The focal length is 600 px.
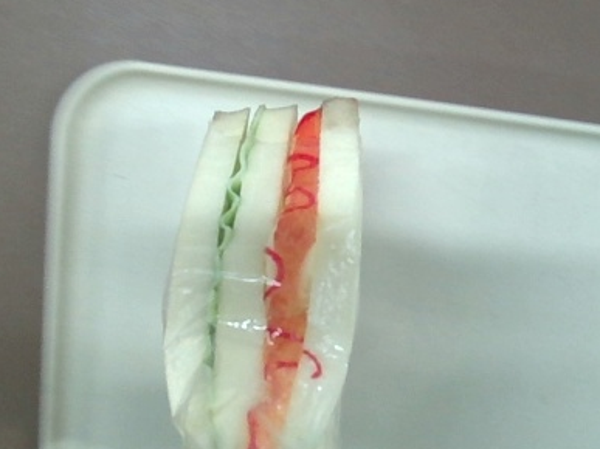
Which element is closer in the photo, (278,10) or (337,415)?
(278,10)

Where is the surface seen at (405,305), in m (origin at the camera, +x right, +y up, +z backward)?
(0.048, -0.037, -0.272)

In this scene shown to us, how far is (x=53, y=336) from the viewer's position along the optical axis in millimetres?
273

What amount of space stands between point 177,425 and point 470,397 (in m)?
0.189

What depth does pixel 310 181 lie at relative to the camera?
0.158 metres

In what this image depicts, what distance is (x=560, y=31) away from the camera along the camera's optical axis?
0.258 meters

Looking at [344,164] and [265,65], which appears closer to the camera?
[344,164]

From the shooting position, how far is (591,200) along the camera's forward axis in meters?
0.267

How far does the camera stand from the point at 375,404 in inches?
11.02

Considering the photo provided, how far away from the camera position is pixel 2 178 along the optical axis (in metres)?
0.266

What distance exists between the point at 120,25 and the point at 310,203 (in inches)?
5.99

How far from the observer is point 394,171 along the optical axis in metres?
0.265

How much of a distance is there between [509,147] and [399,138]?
0.157 ft

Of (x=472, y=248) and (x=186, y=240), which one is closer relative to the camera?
(x=186, y=240)

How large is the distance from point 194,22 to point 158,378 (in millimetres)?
160

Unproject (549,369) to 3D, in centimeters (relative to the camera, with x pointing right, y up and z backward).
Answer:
(11.7, -6.8, -27.8)

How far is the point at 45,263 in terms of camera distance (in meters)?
0.272
